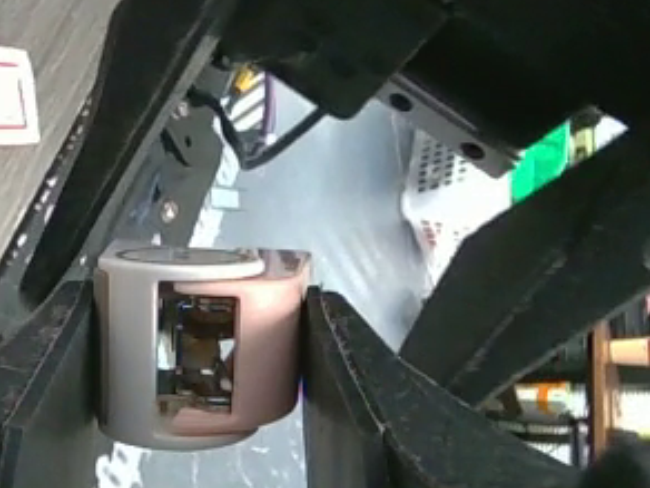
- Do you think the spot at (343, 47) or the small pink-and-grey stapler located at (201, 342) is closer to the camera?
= small pink-and-grey stapler located at (201, 342)
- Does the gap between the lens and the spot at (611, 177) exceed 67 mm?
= Yes
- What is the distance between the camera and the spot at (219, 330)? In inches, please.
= 5.0
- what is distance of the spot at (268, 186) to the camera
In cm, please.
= 58.1
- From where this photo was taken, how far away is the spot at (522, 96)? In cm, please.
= 19.3
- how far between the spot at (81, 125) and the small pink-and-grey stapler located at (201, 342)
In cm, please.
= 29.2
